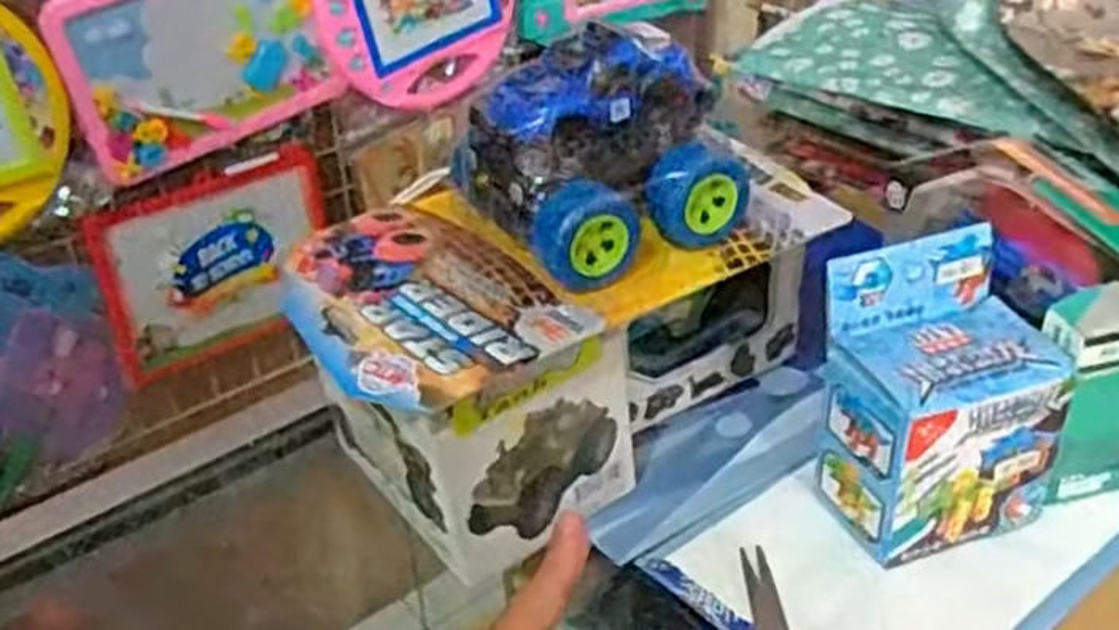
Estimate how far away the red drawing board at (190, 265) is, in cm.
134.2
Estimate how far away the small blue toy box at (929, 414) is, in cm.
40.2
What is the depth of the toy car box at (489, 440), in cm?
43.4
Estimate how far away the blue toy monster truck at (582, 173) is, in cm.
40.8
